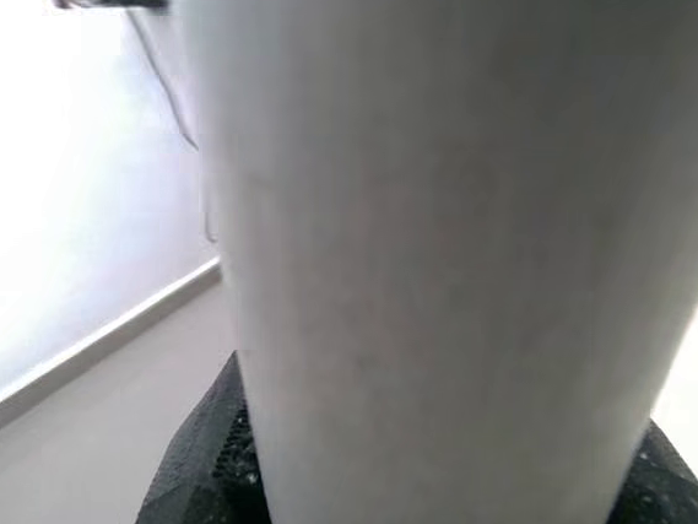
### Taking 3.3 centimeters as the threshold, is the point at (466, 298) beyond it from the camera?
yes

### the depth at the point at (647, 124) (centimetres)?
4.1 centimeters

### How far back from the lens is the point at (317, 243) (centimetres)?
4.8 centimeters

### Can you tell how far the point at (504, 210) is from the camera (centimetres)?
4.4 centimeters

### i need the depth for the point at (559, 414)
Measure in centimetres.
5.4 centimeters

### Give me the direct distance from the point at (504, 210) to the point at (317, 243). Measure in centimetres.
1.7 centimeters

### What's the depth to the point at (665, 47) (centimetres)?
3.9 centimeters

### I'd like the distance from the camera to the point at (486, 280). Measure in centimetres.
4.7 centimeters

